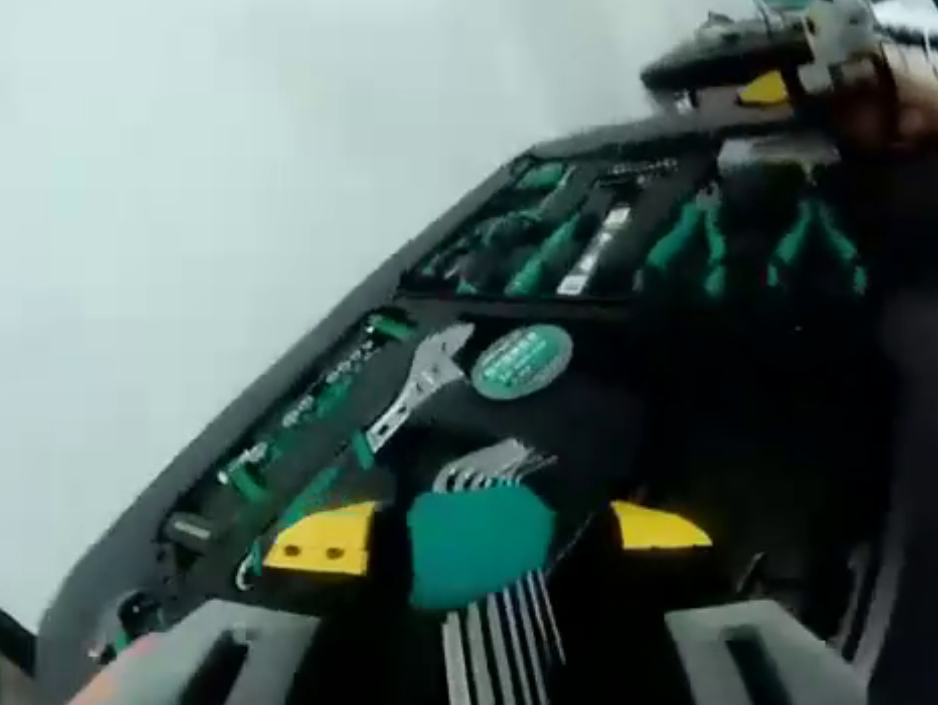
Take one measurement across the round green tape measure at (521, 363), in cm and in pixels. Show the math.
Physical size: about 5.3 cm
Edges: (476, 386), (570, 339)
Apparent size = sqrt((570 - 476)^2 + (386 - 339)^2) = 105 px
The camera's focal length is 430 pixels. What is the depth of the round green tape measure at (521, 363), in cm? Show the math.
Depth = focal length * physical size / apparent size = 430 * 5.3 / 105 = 21.7 cm
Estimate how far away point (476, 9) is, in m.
0.669
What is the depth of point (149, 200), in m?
0.365
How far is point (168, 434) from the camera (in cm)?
39.4
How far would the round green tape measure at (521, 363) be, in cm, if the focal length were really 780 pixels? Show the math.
Depth = focal length * physical size / apparent size = 780 * 5.3 / 105 = 39.4 cm
